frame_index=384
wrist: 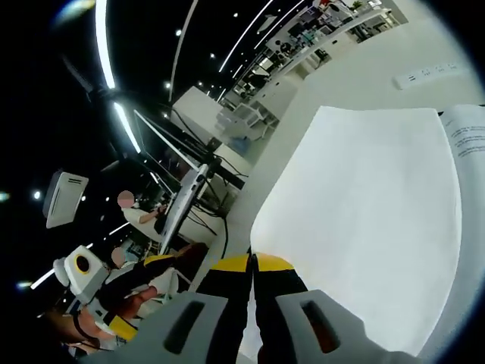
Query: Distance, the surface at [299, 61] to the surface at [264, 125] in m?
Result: 1.54
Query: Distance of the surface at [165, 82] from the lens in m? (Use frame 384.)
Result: 2.89
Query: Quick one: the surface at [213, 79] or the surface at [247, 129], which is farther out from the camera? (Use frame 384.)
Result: surface at [213, 79]
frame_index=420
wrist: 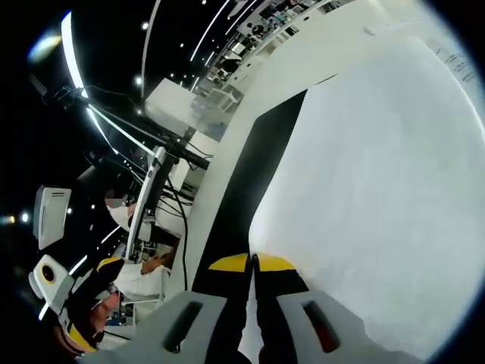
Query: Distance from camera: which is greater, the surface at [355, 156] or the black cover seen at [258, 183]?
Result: black cover seen at [258, 183]
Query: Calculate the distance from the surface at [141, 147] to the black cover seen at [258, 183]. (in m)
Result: 0.28
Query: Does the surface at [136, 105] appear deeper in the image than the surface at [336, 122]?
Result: Yep
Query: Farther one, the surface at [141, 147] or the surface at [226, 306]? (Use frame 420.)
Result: surface at [141, 147]
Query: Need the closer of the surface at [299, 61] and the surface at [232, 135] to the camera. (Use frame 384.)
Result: surface at [299, 61]
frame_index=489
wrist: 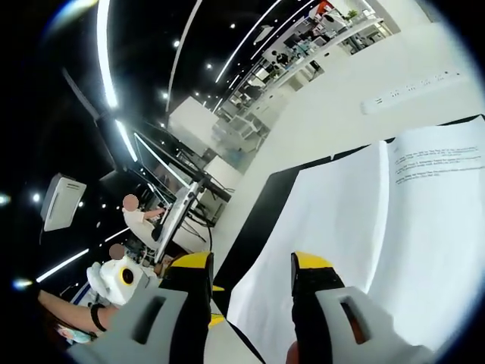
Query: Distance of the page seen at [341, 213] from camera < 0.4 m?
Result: Yep
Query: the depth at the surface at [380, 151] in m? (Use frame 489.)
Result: 0.17
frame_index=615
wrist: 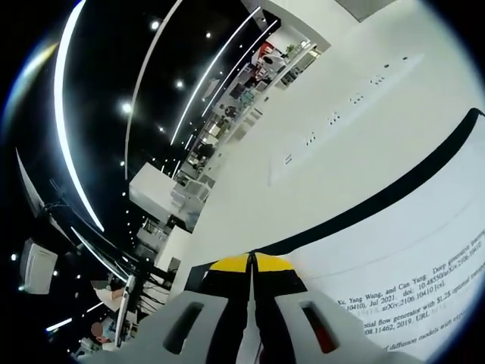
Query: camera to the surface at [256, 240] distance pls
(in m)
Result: 0.17
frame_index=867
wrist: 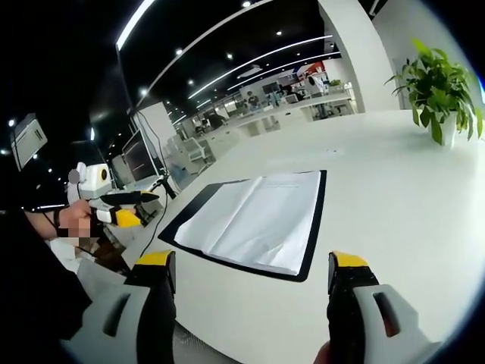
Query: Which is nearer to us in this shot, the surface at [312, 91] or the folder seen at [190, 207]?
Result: folder seen at [190, 207]
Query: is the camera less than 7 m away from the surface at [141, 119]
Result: Yep
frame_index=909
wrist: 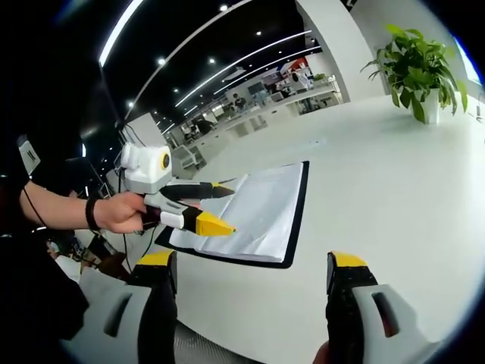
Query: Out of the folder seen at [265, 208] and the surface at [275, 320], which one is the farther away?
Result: folder seen at [265, 208]
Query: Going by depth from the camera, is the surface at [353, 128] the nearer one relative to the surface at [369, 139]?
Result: Nope
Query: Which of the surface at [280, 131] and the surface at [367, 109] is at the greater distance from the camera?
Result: surface at [280, 131]
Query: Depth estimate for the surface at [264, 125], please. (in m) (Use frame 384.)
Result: 3.08
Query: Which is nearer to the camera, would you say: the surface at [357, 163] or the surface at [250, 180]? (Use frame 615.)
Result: surface at [357, 163]
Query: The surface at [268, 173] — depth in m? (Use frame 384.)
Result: 0.43
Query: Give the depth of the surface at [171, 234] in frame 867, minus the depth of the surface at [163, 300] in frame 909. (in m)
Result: 0.37
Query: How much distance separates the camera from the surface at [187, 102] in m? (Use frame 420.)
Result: 3.65
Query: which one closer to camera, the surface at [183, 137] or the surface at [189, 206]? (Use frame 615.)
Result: surface at [189, 206]
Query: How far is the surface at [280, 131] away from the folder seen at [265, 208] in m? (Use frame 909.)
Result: 0.65
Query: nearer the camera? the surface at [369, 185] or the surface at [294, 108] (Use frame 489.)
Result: surface at [369, 185]
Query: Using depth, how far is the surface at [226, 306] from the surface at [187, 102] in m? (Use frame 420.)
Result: 4.54
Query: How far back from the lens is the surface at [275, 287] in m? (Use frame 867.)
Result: 0.20
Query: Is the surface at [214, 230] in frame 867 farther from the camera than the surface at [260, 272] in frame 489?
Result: Yep
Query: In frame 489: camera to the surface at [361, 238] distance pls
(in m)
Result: 0.14
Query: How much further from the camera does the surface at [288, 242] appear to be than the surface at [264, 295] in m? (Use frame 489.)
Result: 0.04
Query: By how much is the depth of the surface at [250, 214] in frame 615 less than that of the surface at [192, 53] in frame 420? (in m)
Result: 3.12
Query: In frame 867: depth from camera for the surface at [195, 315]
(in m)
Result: 0.19
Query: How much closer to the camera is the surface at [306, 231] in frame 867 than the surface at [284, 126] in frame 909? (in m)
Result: 0.66
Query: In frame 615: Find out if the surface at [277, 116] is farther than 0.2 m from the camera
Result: Yep
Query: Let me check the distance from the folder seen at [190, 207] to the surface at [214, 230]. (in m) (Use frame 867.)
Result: 0.24
